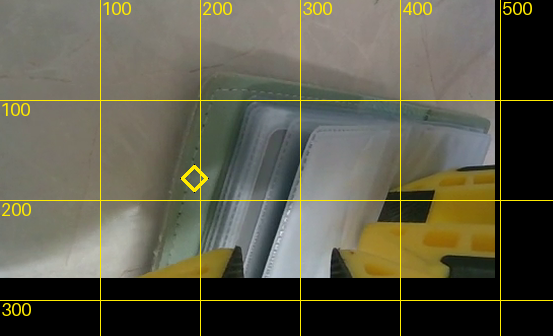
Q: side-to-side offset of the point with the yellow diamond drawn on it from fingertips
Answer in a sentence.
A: Relative to the jaws, the side-to-side position of the point with the yellow diamond drawn on it is 2.4 centimeters to the left.
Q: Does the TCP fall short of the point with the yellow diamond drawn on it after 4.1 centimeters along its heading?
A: No
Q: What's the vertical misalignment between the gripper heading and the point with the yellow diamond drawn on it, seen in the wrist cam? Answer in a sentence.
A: In the gripper's frame, the point with the yellow diamond drawn on it sits relative to its pointing line, up or down, at 1.3 centimeters up.
